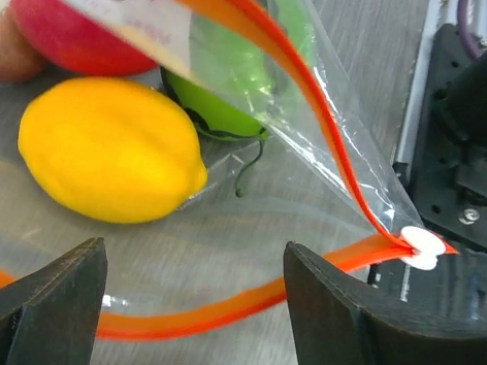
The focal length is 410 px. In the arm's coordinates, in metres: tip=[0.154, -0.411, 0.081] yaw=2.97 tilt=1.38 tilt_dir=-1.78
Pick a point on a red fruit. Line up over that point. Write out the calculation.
Red fruit: pixel (107, 59)
Where the gripper would land: (172, 295)
Gap right in the image ~ -0.041 m
Gap up in the image ~ 0.087 m
Image right, in the arm's axes = (cos(yaw), sin(yaw)) = (cos(2.97), sin(2.97)) = (-0.985, 0.171)
Image up, in the arm's axes = (-sin(yaw), cos(yaw)) = (-0.171, -0.985)
Move = gap right * image right + gap up * image up = -0.041 * (-0.985, 0.171) + 0.087 * (-0.171, -0.985) = (0.026, -0.093) m
Target = tip + move = (0.154, -0.411) + (0.026, -0.093) = (0.180, -0.504) m
Distance to move = sqrt(0.026**2 + (-0.093)**2) = 0.097 m
Lined up before the move (within 0.02 m)? 0.097 >= 0.02, so no
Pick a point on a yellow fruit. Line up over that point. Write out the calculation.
Yellow fruit: pixel (111, 148)
Where the gripper would land: (172, 295)
Gap right in the image ~ -0.035 m
Gap up in the image ~ 0.043 m
Image right, in the arm's axes = (cos(yaw), sin(yaw)) = (cos(2.97), sin(2.97)) = (-0.985, 0.171)
Image up, in the arm's axes = (-sin(yaw), cos(yaw)) = (-0.171, -0.985)
Move = gap right * image right + gap up * image up = -0.035 * (-0.985, 0.171) + 0.043 * (-0.171, -0.985) = (0.027, -0.048) m
Target = tip + move = (0.154, -0.411) + (0.027, -0.048) = (0.181, -0.459) m
Distance to move = sqrt(0.027**2 + (-0.048)**2) = 0.055 m
Lined up before the move (within 0.02 m)? 0.055 >= 0.02, so no
